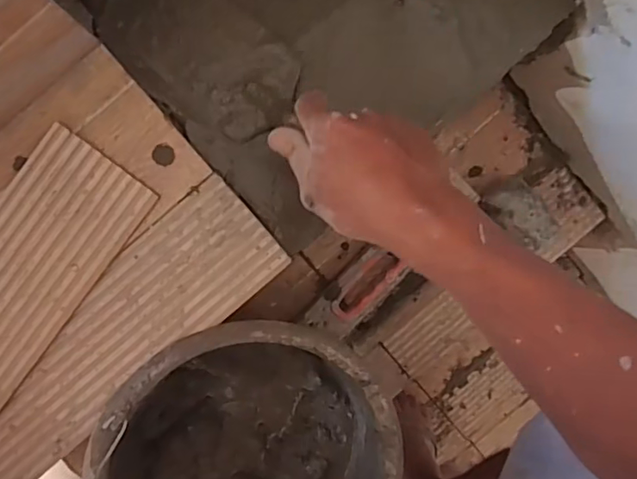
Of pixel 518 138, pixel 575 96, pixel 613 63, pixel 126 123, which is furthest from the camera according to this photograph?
pixel 518 138

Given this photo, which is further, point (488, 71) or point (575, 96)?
point (575, 96)

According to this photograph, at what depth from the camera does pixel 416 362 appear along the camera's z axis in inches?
28.27

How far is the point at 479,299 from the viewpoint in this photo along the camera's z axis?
32.2 centimetres

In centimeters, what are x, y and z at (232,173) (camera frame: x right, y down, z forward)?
(-7.4, -5.7, 46.7)

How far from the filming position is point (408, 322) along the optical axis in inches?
27.92

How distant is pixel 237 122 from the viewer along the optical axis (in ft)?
1.50

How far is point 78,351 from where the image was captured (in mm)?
460

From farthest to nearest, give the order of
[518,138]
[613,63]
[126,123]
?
1. [518,138]
2. [613,63]
3. [126,123]

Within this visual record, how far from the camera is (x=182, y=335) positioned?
463mm

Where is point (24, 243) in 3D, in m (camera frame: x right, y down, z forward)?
(-0.241, 0.004, 0.442)

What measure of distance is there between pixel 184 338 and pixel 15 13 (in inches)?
10.39

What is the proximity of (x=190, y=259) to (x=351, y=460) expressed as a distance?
278 mm

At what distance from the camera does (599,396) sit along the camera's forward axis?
0.30m

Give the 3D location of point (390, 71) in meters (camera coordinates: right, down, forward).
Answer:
(0.062, -0.144, 0.469)

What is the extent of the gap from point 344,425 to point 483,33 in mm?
404

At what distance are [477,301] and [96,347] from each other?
0.32 metres

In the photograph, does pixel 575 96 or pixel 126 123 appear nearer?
pixel 126 123

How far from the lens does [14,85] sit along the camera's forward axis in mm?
402

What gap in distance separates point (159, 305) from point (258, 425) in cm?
21.1

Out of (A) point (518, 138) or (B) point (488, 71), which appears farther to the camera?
(A) point (518, 138)

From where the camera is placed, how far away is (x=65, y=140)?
1.440 ft

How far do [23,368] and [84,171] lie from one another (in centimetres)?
17.4
